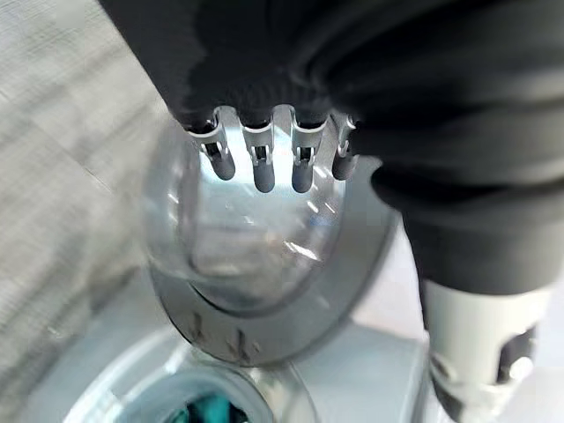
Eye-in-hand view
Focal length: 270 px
### How far into the scene is pixel (49,315), counting from the camera?
Roughly 54.6 centimeters from the viewpoint.

### how far away is pixel (327,85) from the camera in this shot
6.3 centimeters, roughly.

### Could you estimate how far pixel (235,390) is from the camera?
The depth is 34.2 centimeters.

### How much farther off is pixel (367,390) than pixel (480,275)?
Looks like 21.3 centimeters.

### what is distance of pixel (383,218) to the camera
Maybe 24.7 centimeters.

### the depth at pixel (316,145)?
Maybe 15.3 centimeters.

